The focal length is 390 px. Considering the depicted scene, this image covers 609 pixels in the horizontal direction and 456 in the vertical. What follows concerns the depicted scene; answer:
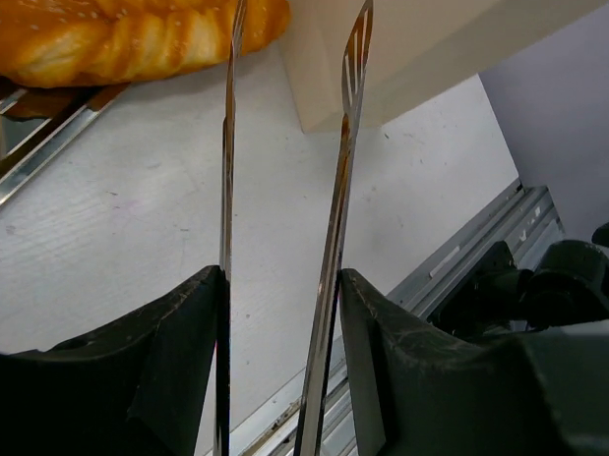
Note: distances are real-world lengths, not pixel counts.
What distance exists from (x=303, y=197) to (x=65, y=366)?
329mm

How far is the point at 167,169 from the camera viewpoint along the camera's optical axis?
0.300 meters

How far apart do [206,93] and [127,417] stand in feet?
1.010

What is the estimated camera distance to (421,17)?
25.3 cm

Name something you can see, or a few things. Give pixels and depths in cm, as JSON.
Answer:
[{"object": "loaf", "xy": [114, 37], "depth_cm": 24.4}, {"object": "bag", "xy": [429, 42], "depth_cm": 25.4}]

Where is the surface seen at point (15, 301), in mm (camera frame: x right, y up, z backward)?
(-178, -45, -229)

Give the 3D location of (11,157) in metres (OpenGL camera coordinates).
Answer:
(-0.185, 0.044, -0.236)

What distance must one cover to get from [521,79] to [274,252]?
538 millimetres

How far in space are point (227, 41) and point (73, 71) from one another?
0.110 metres

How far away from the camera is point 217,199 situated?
320 mm

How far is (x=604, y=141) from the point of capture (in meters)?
0.592

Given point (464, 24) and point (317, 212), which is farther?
point (317, 212)

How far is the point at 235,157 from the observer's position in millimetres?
337

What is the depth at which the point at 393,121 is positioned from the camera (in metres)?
0.472

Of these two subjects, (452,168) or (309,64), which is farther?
(452,168)

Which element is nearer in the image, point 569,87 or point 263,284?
point 263,284

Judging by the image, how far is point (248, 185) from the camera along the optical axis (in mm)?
340

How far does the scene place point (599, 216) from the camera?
2.111ft
